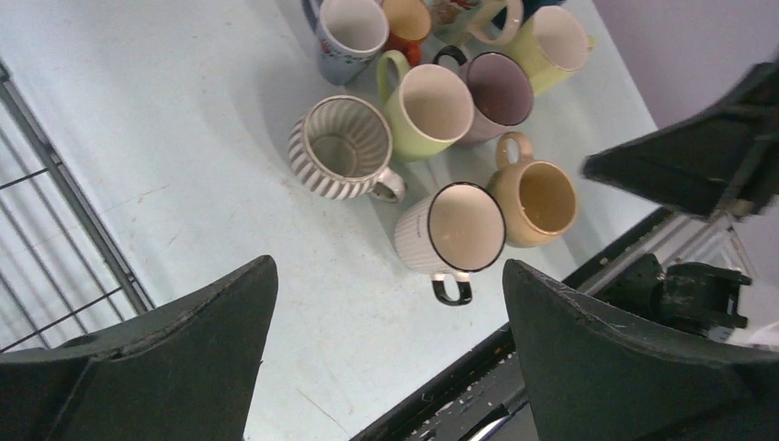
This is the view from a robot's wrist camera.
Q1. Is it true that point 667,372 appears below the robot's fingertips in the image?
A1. yes

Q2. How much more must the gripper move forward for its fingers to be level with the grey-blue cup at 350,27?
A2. about 13.4in

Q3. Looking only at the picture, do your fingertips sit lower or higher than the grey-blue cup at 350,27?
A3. lower

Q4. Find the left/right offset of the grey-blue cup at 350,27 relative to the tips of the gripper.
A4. 1.6in left

